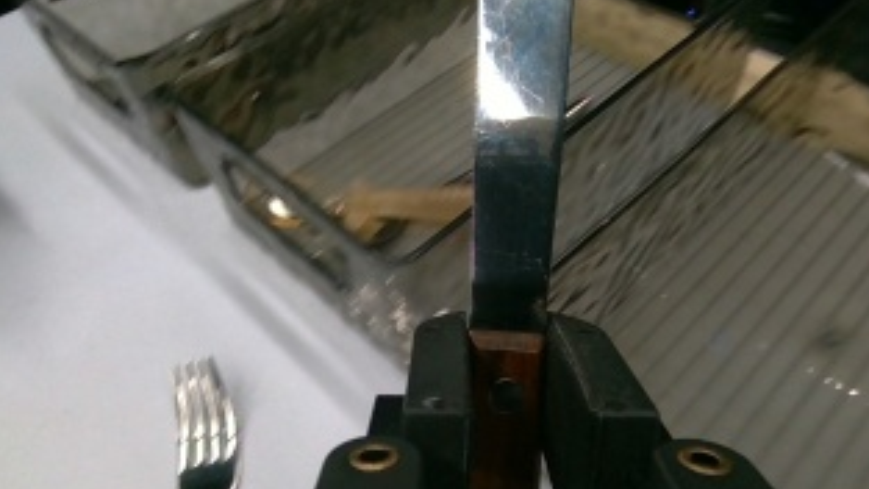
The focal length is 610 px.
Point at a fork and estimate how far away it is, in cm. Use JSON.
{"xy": [209, 440], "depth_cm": 24.7}
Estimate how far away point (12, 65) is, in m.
0.429
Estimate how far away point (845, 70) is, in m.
0.300
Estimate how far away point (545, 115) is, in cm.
8.5
